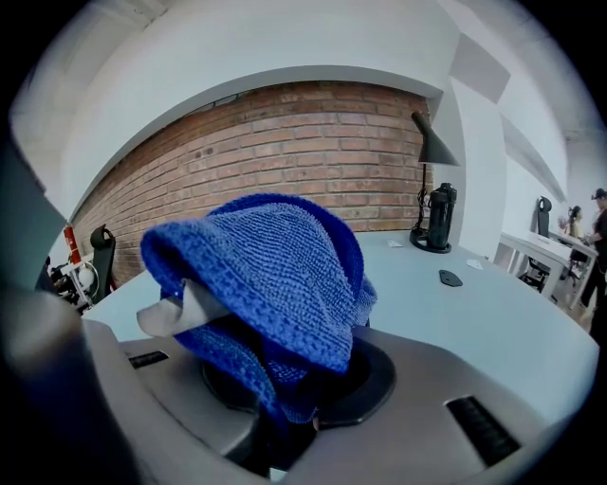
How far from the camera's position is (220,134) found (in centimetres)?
50.7

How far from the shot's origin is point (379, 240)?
1.662ft

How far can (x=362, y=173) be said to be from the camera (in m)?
0.544

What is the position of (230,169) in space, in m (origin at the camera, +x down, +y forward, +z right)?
(-0.325, 0.559, -0.327)

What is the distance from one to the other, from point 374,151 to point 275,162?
42.0 cm

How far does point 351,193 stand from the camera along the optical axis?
0.575m

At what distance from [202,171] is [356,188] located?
2.350ft

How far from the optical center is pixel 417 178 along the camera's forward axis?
0.529 meters

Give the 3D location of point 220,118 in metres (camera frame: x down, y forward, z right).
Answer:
(-0.566, 0.480, -0.384)

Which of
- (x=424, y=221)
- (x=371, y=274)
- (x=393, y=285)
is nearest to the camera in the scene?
(x=393, y=285)

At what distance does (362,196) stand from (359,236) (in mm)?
173

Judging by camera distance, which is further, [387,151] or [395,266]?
[387,151]

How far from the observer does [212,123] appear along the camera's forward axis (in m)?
0.486

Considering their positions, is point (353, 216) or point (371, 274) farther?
point (353, 216)

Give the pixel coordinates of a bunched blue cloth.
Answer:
(269, 274)

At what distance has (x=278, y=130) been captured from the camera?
1.645 feet

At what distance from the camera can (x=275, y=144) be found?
0.522 meters

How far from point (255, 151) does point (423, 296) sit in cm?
72.8
